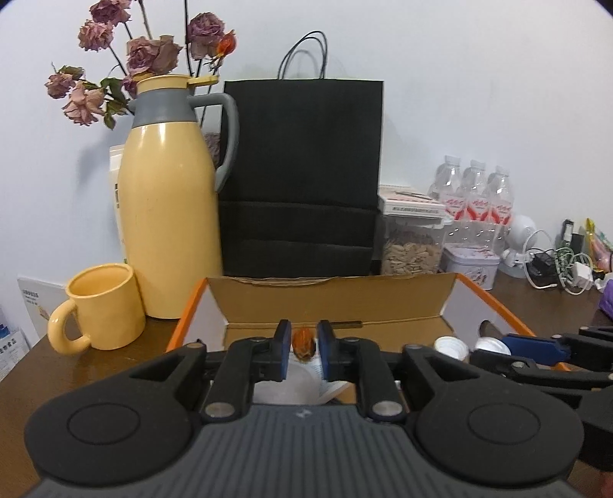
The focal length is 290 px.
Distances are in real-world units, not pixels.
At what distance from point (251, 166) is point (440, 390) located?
416 mm

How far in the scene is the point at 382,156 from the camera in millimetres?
503

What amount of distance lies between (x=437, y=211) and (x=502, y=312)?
0.18 metres

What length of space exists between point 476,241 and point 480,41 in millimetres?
436

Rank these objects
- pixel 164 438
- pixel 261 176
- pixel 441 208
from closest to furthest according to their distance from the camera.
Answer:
pixel 164 438
pixel 441 208
pixel 261 176

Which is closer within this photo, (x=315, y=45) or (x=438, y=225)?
(x=438, y=225)

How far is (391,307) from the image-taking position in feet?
1.14

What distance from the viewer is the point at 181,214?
30.8 cm

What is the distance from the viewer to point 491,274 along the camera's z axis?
0.43 meters

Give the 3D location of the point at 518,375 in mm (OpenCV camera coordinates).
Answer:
(111, 62, 107)

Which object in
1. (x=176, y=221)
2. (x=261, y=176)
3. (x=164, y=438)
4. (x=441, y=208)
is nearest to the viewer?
(x=164, y=438)

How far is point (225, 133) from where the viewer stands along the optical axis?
1.324ft

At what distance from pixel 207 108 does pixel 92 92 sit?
0.23 m

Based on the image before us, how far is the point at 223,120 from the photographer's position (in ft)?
1.31

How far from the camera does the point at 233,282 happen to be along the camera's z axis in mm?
312

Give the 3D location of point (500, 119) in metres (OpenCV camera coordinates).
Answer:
(0.413, -0.288, 0.447)

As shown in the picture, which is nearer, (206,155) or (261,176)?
(206,155)

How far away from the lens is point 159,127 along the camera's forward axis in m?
0.28

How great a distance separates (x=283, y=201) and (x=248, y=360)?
37.2cm

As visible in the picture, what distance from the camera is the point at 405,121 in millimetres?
474

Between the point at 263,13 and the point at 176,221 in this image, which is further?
the point at 263,13

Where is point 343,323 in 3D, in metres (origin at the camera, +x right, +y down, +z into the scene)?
(0.048, 0.083, 0.346)

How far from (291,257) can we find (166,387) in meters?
0.40
